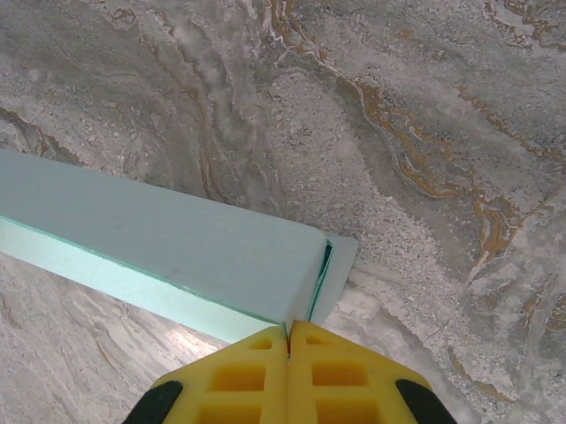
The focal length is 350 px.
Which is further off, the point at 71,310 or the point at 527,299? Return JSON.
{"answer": "point at 71,310"}

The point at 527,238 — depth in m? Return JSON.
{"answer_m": 0.181}

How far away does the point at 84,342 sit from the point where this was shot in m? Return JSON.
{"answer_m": 0.258}

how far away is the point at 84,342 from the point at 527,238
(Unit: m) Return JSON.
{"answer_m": 0.301}

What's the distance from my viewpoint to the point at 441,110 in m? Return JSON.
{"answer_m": 0.195}

